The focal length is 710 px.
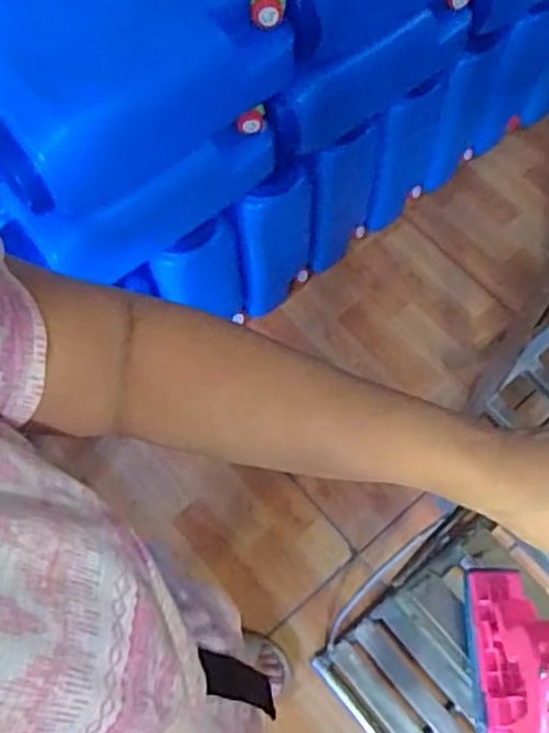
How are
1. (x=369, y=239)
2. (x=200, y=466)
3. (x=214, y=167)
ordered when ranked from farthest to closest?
(x=369, y=239) > (x=200, y=466) > (x=214, y=167)

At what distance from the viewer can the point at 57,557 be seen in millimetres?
273

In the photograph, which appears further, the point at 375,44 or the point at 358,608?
the point at 358,608

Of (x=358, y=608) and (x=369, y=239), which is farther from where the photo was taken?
(x=369, y=239)

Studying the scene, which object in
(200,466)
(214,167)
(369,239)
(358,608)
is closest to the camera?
(214,167)

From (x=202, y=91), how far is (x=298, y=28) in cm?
17.4

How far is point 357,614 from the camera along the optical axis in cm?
131.4

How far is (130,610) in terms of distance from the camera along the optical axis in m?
0.297

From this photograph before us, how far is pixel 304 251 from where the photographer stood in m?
1.468

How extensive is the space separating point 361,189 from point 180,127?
0.562 meters

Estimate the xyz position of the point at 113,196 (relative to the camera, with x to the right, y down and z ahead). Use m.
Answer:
(-0.219, -0.236, 1.000)

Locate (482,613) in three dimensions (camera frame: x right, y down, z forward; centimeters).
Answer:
(21.5, 25.3, 71.7)

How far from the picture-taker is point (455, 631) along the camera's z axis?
2.489 feet

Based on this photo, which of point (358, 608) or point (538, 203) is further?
point (538, 203)

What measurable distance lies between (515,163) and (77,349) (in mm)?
1771

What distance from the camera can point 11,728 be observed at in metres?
0.243

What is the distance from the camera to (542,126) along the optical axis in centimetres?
182.5

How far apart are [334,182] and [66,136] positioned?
548 millimetres

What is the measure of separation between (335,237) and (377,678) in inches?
34.69

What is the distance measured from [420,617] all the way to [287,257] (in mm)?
832

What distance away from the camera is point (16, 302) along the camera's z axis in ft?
0.967

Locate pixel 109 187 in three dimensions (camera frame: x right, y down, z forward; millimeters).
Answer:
(-223, -247, 996)

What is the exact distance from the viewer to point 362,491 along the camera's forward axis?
143.2cm
